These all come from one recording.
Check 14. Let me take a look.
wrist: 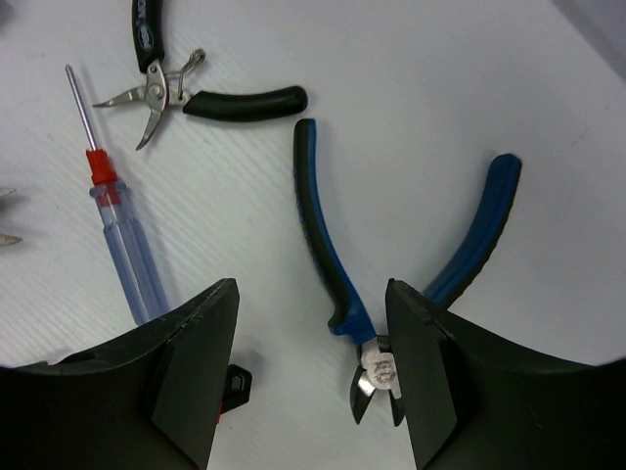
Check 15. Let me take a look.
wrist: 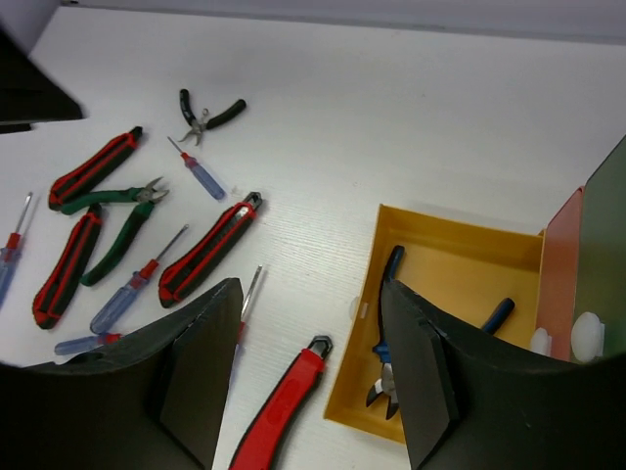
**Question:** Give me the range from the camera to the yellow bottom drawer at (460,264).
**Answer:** About 36.2 cm

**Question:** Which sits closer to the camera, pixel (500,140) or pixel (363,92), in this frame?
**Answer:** Pixel (500,140)

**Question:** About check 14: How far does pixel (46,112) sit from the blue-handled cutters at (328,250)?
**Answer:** About 14.8 cm

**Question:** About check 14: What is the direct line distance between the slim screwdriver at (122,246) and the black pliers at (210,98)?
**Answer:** About 7.9 cm

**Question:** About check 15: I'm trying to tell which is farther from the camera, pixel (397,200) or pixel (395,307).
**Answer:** Pixel (397,200)

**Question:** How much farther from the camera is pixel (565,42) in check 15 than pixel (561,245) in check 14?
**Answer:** 20.3 cm

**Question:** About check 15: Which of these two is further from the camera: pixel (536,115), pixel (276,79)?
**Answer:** Pixel (276,79)

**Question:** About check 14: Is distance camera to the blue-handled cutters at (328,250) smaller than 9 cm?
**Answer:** No

